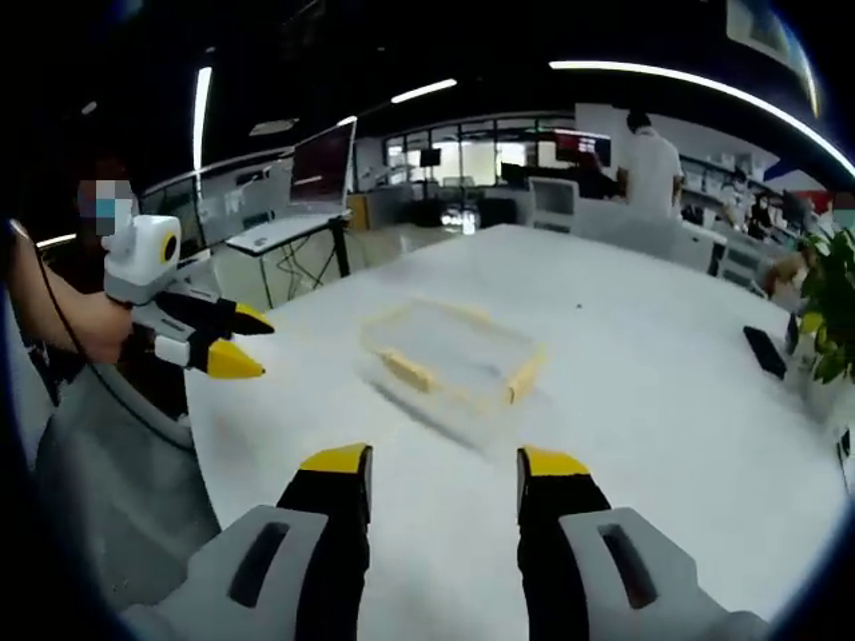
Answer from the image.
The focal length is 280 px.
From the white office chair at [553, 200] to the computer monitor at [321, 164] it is 182cm.
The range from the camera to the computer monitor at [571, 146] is 246cm.
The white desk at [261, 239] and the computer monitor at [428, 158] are 474cm apart.
